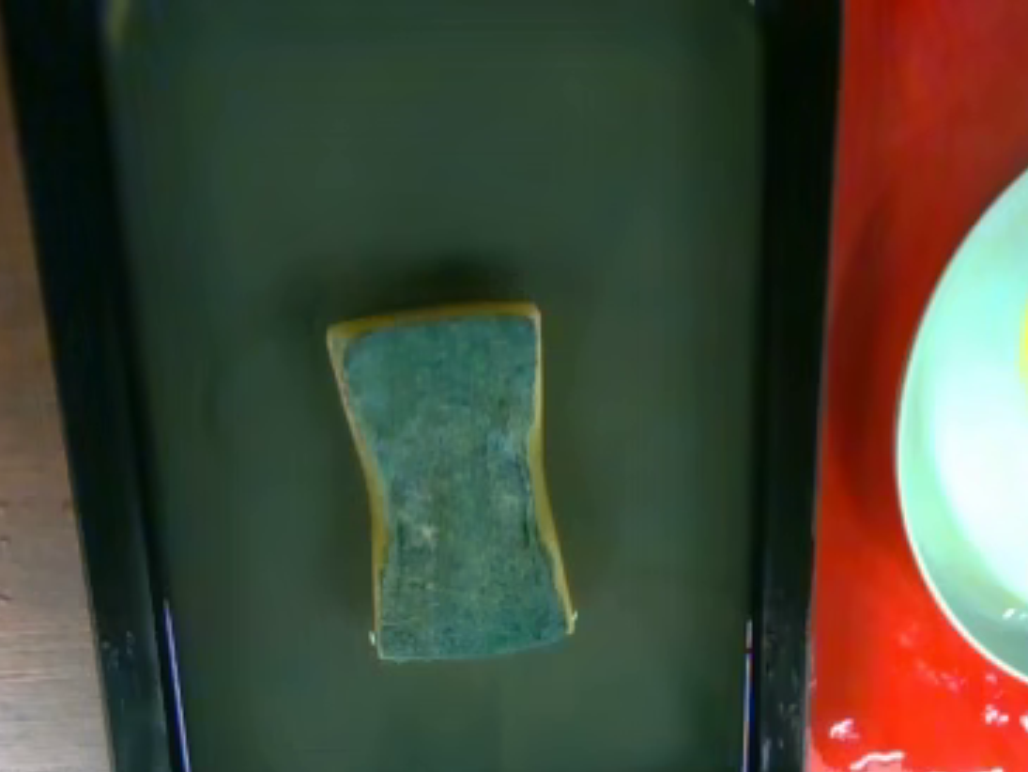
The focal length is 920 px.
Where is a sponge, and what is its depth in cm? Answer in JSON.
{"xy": [435, 367], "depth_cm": 23.5}
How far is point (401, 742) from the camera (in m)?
0.284
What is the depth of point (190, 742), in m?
0.271
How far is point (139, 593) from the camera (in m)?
0.247
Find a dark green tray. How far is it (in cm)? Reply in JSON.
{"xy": [316, 164], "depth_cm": 24.3}
